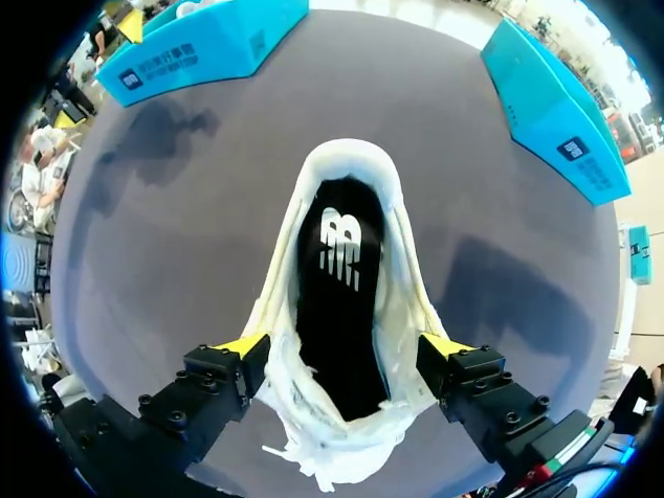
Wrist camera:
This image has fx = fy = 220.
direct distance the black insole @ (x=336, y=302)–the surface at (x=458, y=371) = 10 centimeters
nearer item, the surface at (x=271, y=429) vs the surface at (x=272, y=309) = the surface at (x=272, y=309)
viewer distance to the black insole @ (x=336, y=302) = 16 centimeters
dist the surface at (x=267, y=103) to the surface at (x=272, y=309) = 25 centimeters
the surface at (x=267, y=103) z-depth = 22 centimeters
